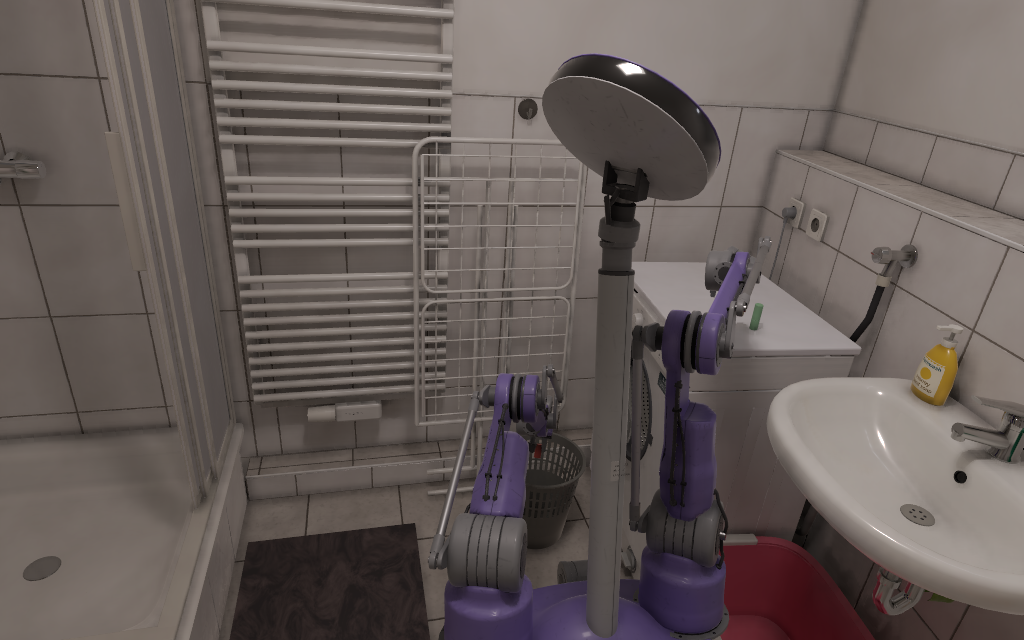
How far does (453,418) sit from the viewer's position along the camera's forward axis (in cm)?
226.0

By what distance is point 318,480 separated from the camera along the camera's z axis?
2117mm

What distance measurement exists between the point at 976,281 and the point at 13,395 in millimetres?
2541

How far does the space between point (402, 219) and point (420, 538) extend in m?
1.01

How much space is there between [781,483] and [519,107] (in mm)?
1294

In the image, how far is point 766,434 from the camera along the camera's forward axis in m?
1.62

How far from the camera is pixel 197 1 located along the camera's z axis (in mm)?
1547

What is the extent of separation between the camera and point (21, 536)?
1.73 metres

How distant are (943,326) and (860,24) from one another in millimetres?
1176

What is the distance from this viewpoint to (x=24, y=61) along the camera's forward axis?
151.8 centimetres

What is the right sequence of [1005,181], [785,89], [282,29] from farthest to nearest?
[785,89]
[282,29]
[1005,181]

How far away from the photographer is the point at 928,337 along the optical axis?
142.7cm

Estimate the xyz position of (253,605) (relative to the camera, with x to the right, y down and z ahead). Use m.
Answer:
(-0.713, 0.787, 1.718)

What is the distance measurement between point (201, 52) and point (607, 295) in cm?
133.6

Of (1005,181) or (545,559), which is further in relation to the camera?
(545,559)

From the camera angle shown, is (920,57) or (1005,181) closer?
(1005,181)

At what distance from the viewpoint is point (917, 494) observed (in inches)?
49.09

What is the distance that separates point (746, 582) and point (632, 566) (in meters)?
0.32

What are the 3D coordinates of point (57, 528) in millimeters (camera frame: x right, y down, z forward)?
(-1290, 592, 1768)

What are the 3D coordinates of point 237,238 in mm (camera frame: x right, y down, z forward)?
(-768, -228, 1743)

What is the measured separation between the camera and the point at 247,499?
6.873ft

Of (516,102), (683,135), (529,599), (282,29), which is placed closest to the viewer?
(683,135)

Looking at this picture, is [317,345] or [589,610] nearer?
[589,610]
